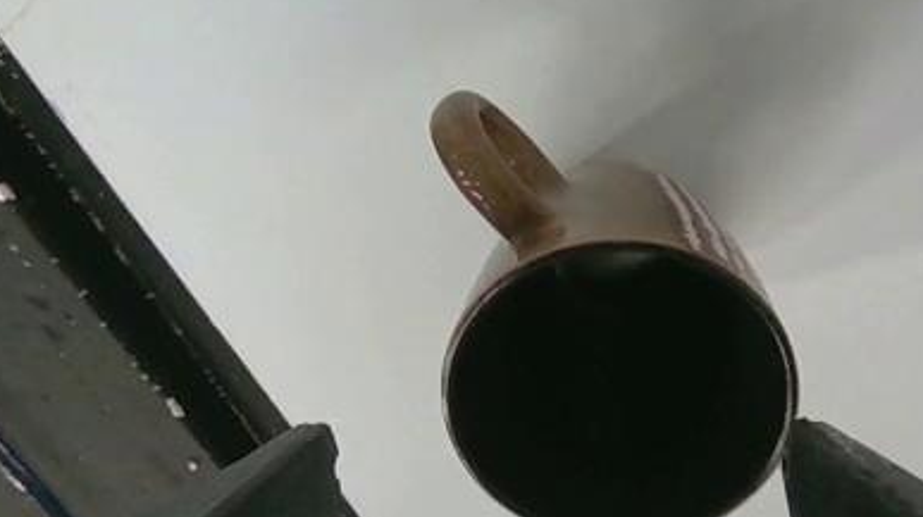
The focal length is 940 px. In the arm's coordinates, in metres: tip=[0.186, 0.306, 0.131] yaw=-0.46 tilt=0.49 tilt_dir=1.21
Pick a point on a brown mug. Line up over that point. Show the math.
Brown mug: at (616, 380)
Spot straight below the gripper: (576, 221)
Offset right in the image ≈ 0.011 m
Offset up in the image ≈ -0.029 m
Image right, in the arm's axes = (cos(yaw), sin(yaw)) = (cos(-0.46), sin(-0.46)) = (0.896, -0.444)
Image up, in the arm's axes = (-sin(yaw), cos(yaw)) = (0.444, 0.896)
Move = offset right · image right + offset up · image up = 0.011 · (0.896, -0.444) + (-0.029) · (0.444, 0.896) = (-0.003, -0.031) m
Goal = tip + move = (0.186, 0.306) + (-0.003, -0.031) = (0.183, 0.275) m
Distance to move = √((-0.003)² + (-0.031)²) = 0.031 m
Lined up before moving (within 0.02 m)? 0.031 ≥ 0.02, so no
